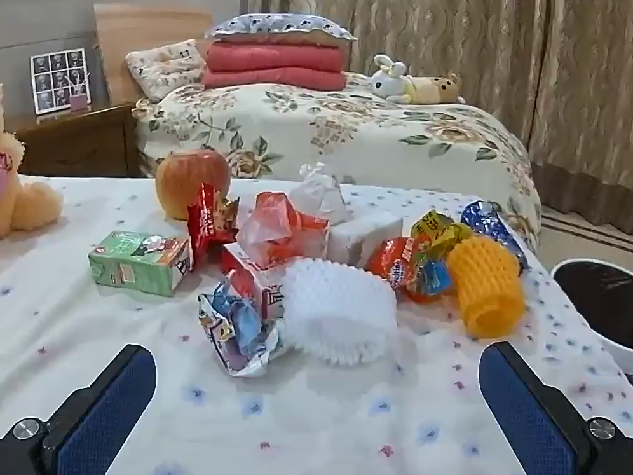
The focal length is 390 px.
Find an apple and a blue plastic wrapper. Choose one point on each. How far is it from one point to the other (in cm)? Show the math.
Apple: at (183, 170), depth ≈ 41.3 cm
Blue plastic wrapper: at (483, 215), depth ≈ 38.7 cm
Offset in the image plane ≈ 32.7 cm
Depth offset = 41.3 - 38.7 = 2.6 cm
Straight-line distance = √(offset in the image plane² + depth offset²) = √(32.7² + 2.6²) = 32.8 cm
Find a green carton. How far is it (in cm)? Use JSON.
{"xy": [151, 264], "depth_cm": 30.4}
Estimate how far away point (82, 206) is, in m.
0.468
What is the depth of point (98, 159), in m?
1.252
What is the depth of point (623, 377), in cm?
23.5
